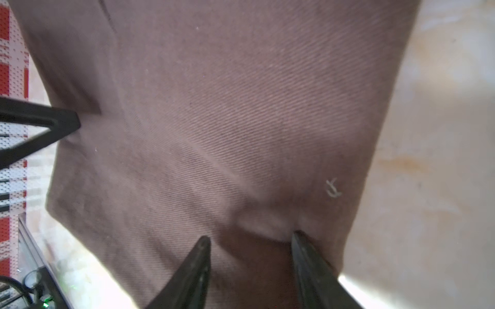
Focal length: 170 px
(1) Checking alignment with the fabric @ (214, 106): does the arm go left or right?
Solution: left
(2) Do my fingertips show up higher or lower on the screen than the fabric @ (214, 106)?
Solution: lower
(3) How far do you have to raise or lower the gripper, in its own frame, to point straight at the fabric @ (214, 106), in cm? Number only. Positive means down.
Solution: -7
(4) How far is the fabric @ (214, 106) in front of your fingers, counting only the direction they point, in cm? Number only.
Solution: 3
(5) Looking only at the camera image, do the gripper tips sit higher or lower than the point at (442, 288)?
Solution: higher
